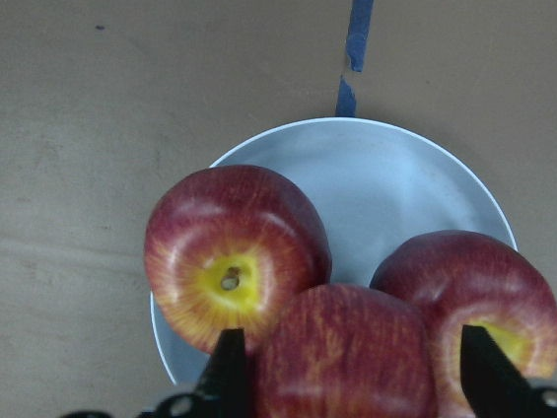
### left or right for the plate at 382,185
right

### Please report the left/right offset of the pinkish-red apple at 342,354 from the gripper. (Unit: millimeters) A rough figure will do.
5 to the left

### How far forward must the end effector still travel before its fingertips draw even with the plate at 382,185, in millimeters? A rough figure will do. Number only.
78

